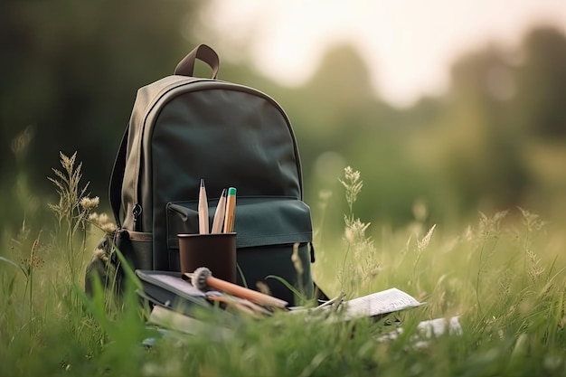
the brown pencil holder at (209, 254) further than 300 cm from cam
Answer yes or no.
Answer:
No
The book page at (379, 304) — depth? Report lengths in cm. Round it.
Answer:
Roughly 160 cm.
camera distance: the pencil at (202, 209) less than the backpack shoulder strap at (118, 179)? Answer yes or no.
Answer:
Yes
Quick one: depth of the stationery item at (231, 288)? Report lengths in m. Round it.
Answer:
Maybe 1.52 m.
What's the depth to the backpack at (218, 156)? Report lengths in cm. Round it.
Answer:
Approximately 182 cm.
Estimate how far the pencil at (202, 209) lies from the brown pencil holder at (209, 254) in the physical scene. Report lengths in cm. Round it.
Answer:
Roughly 9 cm in a straight line.
